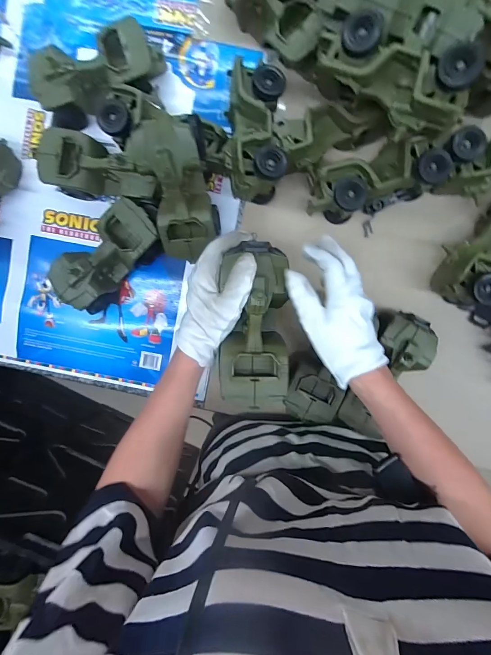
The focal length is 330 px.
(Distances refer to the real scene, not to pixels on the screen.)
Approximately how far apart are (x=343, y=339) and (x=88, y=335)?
417mm

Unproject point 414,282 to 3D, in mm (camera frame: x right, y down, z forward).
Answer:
(270, -72, 522)

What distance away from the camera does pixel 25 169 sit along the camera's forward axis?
52.5 cm

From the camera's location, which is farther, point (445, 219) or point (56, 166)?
point (445, 219)

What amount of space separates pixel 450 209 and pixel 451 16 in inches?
9.48

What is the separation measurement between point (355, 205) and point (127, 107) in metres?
0.339

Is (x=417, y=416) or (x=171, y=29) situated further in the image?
(x=171, y=29)

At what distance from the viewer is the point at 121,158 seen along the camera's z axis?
1.441 feet

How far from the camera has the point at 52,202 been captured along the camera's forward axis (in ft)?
1.732

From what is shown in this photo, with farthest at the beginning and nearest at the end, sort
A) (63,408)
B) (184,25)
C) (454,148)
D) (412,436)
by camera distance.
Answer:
1. (63,408)
2. (184,25)
3. (454,148)
4. (412,436)

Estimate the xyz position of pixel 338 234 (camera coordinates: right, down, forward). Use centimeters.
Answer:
(14.6, -14.5, 51.2)

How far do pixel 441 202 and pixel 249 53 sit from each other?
37.4 cm

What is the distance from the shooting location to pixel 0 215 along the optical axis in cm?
52.8

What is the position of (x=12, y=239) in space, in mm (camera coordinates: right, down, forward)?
(-379, -143, 532)

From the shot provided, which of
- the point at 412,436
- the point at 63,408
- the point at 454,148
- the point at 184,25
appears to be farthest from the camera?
the point at 63,408

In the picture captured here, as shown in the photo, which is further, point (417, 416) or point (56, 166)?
point (56, 166)

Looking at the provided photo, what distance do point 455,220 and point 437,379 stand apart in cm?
26.8

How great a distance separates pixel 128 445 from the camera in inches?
13.45

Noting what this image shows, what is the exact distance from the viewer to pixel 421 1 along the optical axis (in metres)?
0.349

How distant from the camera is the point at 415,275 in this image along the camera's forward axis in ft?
1.728

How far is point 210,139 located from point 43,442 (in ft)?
2.938

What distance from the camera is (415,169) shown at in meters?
0.429

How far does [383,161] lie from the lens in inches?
18.17
